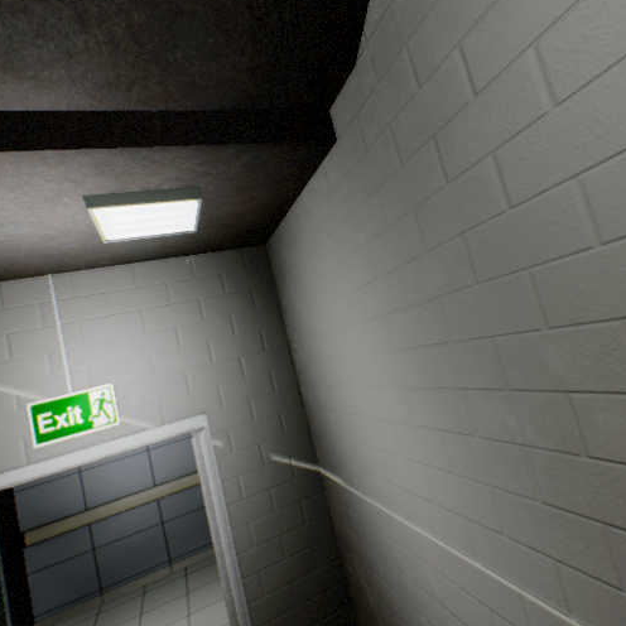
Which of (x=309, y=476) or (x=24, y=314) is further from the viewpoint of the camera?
(x=309, y=476)

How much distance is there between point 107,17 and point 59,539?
6.10 meters

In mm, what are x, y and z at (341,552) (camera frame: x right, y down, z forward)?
(225, 1796, 3131)

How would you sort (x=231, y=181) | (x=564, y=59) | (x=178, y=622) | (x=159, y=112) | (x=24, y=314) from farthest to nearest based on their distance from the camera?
(x=178, y=622) → (x=24, y=314) → (x=231, y=181) → (x=159, y=112) → (x=564, y=59)

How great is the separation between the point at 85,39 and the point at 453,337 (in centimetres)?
151

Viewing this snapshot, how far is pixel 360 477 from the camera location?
2.47 meters

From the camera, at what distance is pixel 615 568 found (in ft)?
3.27

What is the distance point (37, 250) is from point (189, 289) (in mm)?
993

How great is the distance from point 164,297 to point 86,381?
747 millimetres

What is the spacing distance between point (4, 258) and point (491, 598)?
9.45ft

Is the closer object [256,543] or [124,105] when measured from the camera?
[124,105]

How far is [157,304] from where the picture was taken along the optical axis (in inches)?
119

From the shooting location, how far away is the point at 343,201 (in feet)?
6.32

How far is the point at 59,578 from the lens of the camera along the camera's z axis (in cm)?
531

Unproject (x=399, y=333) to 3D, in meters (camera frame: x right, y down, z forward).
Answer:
(0.37, 0.09, 1.71)

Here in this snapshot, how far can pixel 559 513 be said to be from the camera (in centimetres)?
112

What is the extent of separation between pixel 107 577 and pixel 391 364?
5617 millimetres

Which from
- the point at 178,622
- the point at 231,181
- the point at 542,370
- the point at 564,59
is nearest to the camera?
the point at 564,59

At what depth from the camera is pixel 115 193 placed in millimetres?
1895

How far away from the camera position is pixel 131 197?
1918 mm

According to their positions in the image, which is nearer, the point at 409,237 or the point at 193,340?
the point at 409,237

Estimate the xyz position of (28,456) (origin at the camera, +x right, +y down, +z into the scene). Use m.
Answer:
(-1.76, 0.88, 2.67)

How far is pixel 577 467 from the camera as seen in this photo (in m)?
1.04
